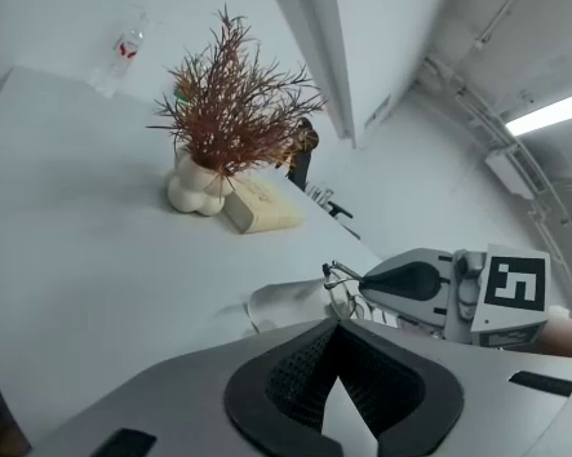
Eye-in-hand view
- Next, the distance between the yellowish block at pixel (x=264, y=213) and the dried reddish plant at pixel (x=231, y=115). No need to be exact. Reply in plain English.
- Straight-line distance, the yellowish block at pixel (x=264, y=213) to the dried reddish plant at pixel (x=231, y=115): 0.19 meters.
- What's the distance to the yellowish block at pixel (x=264, y=213) from the camera position? No need to be exact. Answer in a sentence.
- Seen from the camera, the yellowish block at pixel (x=264, y=213) lies at a depth of 0.38 meters.
- If I'm looking through this camera, how far away is the case at pixel (x=283, y=304)? No need to be exact. Answer in a sentence.
- Looking through the camera, the case at pixel (x=283, y=304) is about 0.27 meters away.
- depth check: the dried reddish plant at pixel (x=231, y=115) vs the surface at (x=366, y=176), which is farther
Answer in a sentence.
- As for the dried reddish plant at pixel (x=231, y=115) and the surface at (x=366, y=176), the farther away is the surface at (x=366, y=176).
- Checking: how far is the surface at (x=242, y=313) from my camera right now? No need to be exact. Answer in a sentence.
- Relative to the camera, the surface at (x=242, y=313) sits at a depth of 0.23 meters.
